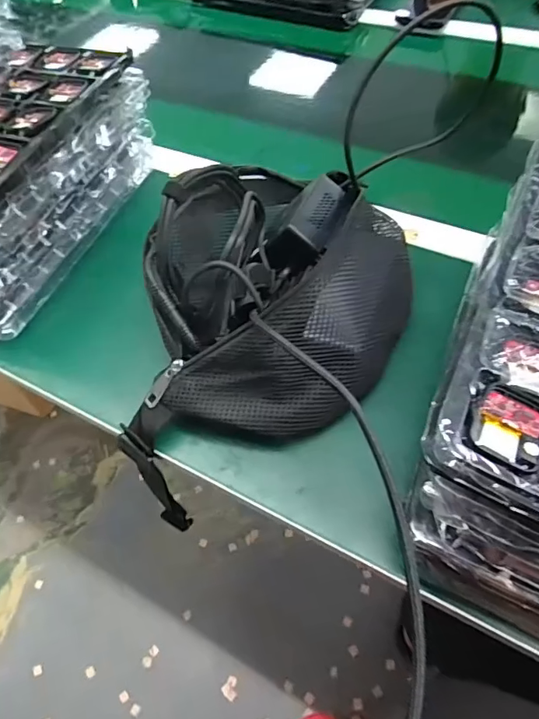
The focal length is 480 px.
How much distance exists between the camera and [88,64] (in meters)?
0.485

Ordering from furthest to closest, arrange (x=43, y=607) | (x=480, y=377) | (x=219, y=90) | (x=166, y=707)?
(x=219, y=90)
(x=43, y=607)
(x=166, y=707)
(x=480, y=377)

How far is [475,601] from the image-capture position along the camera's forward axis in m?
0.318

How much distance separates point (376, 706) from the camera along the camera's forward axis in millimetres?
909

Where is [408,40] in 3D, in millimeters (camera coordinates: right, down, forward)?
(217, -499, 748)

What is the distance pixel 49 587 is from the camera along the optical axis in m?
1.006

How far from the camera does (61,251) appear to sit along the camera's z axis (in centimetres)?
47.2

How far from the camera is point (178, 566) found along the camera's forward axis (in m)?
1.022

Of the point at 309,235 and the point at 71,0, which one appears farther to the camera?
the point at 71,0

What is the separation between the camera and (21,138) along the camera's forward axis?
16.09 inches

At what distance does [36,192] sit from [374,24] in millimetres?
648

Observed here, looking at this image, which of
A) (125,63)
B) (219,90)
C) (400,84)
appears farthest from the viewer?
(219,90)

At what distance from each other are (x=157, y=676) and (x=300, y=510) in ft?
2.527

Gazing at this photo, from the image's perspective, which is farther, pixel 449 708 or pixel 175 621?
pixel 175 621

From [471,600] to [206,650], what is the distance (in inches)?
30.98

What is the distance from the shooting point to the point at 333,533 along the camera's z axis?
0.356 m

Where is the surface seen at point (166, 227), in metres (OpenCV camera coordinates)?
(-0.082, -0.105, 0.375)

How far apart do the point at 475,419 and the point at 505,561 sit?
8.4cm

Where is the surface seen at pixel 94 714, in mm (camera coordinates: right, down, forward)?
(-320, 645, 892)

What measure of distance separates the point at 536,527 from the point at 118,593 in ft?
3.124

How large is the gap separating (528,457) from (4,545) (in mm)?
1128

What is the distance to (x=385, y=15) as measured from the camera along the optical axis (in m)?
0.758

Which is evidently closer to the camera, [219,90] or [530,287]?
[530,287]
